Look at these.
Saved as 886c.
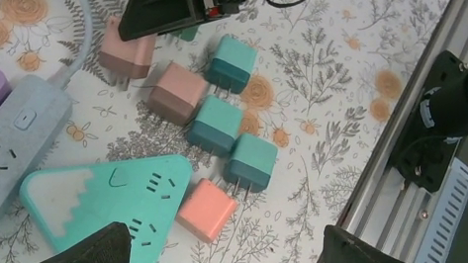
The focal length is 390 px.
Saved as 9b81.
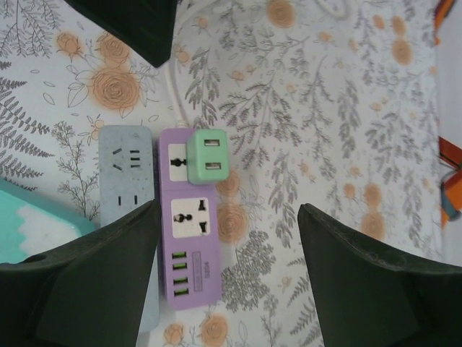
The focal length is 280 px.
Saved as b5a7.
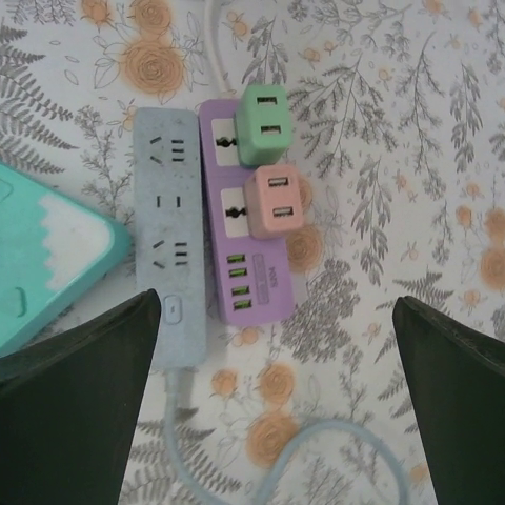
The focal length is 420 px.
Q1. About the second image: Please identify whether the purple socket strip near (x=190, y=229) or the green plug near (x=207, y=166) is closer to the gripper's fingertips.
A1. green plug

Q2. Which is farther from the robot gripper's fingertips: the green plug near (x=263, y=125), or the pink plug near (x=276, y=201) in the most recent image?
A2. green plug

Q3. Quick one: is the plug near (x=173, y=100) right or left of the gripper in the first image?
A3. left

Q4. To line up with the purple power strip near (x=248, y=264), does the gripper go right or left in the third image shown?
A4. left

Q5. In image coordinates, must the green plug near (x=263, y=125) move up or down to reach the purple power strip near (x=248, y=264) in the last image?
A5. down

